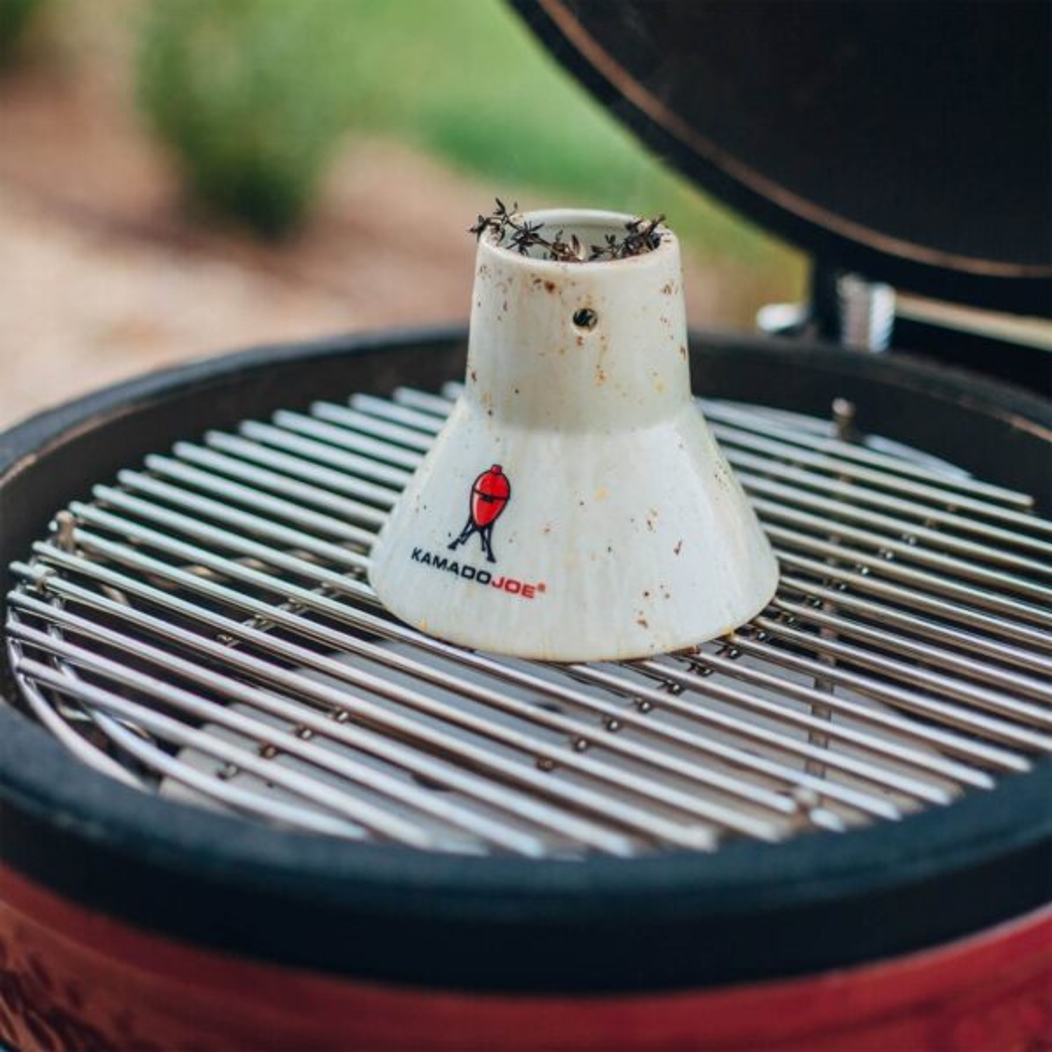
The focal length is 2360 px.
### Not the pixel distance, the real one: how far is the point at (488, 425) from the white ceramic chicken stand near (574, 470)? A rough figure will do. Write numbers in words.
Four centimetres

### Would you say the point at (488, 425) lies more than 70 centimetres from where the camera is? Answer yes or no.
Yes

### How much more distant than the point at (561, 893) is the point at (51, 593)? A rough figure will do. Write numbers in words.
Twenty-four centimetres

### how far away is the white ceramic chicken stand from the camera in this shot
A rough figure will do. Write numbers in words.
Ninety-seven centimetres

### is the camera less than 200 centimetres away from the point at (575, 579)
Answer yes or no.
Yes

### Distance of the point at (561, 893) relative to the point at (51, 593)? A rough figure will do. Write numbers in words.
Thirty-four centimetres

